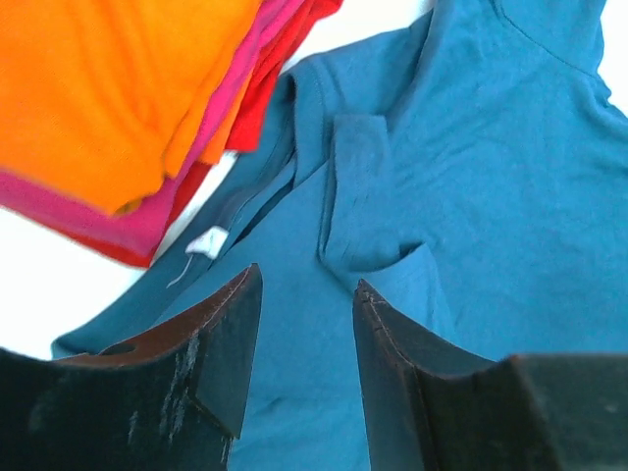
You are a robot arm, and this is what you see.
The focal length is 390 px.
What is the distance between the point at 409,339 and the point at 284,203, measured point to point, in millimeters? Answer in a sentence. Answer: The 3D distance between the point at 409,339 and the point at 284,203 comes to 135mm.
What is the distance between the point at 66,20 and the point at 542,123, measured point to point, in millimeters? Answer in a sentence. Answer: The 3D distance between the point at 66,20 and the point at 542,123 comes to 306mm.
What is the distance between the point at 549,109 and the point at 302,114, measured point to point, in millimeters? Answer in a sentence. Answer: The 3D distance between the point at 549,109 and the point at 302,114 comes to 207mm.
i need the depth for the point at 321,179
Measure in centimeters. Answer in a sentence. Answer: Relative to the camera, the point at 321,179 sits at a depth of 21.3cm.
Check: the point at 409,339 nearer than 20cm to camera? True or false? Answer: true
